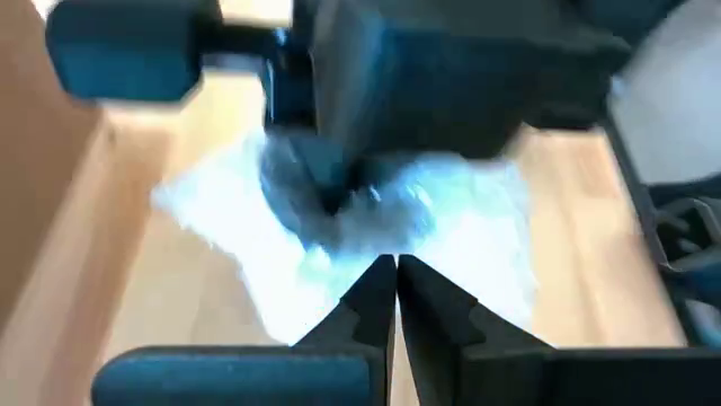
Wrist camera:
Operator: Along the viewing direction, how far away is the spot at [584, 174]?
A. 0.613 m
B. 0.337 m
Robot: B
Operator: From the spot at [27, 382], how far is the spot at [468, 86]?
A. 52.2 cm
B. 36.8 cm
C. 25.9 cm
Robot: C
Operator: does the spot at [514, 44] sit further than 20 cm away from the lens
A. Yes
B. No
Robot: B
